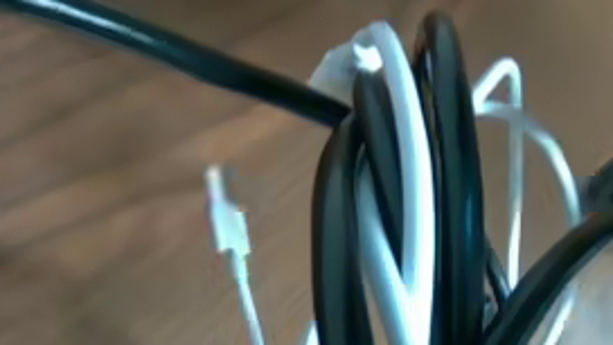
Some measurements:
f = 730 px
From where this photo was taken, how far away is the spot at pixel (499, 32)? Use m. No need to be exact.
I'd say 0.45 metres.
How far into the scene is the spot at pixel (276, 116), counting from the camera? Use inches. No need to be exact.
Approximately 13 inches.
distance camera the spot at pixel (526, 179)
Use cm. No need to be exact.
That's 42 centimetres.
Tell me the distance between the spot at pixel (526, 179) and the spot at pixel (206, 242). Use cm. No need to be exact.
21 centimetres
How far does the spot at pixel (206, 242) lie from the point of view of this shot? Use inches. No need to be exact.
Roughly 11 inches.
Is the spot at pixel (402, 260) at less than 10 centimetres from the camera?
yep
